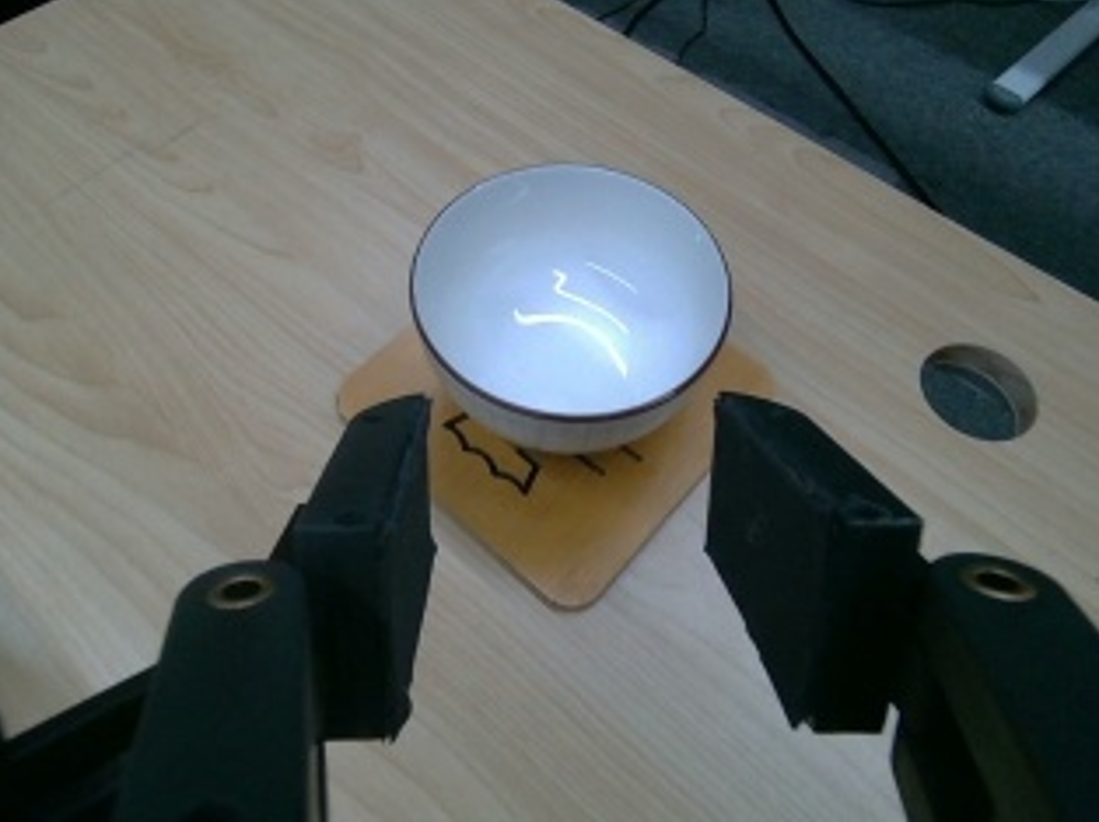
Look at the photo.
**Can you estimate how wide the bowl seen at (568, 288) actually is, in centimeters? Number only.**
11.1

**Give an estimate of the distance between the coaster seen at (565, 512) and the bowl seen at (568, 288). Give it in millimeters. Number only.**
86

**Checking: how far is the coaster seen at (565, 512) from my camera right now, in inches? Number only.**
11.7

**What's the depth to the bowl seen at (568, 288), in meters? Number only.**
0.283

